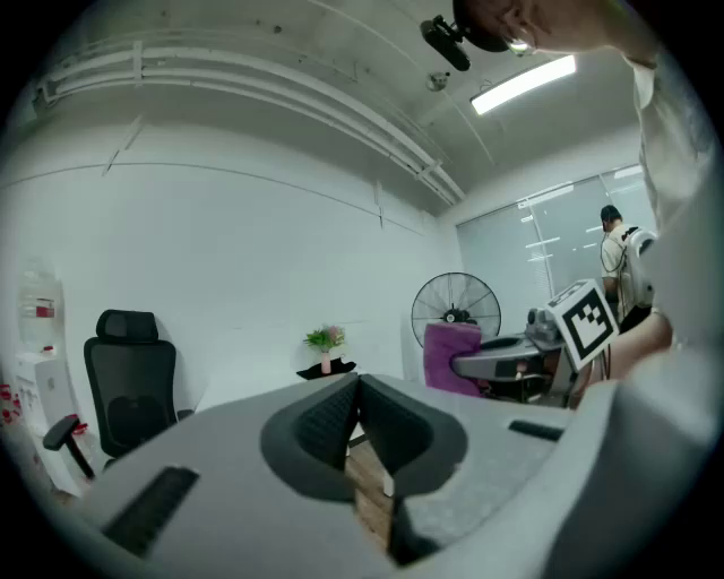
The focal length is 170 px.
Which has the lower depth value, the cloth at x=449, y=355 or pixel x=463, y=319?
cloth at x=449, y=355
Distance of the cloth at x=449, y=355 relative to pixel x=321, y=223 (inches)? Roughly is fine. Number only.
54
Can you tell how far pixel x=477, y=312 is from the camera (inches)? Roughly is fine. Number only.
49
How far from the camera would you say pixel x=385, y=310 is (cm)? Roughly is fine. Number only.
159
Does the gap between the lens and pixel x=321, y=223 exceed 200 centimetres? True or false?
false
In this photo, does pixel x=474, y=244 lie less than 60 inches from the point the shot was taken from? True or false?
false
